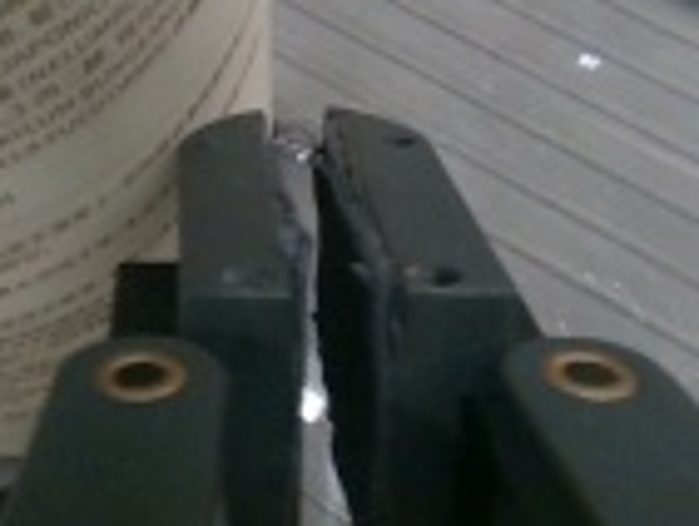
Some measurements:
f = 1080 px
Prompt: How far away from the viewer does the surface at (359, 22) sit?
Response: 19 centimeters

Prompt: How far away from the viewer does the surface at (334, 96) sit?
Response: 19 centimeters

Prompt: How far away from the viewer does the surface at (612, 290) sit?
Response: 18 centimeters

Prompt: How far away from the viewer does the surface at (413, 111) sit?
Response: 19 centimeters

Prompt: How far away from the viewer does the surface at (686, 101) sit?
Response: 19 centimeters

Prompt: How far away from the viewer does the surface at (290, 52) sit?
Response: 19 centimeters

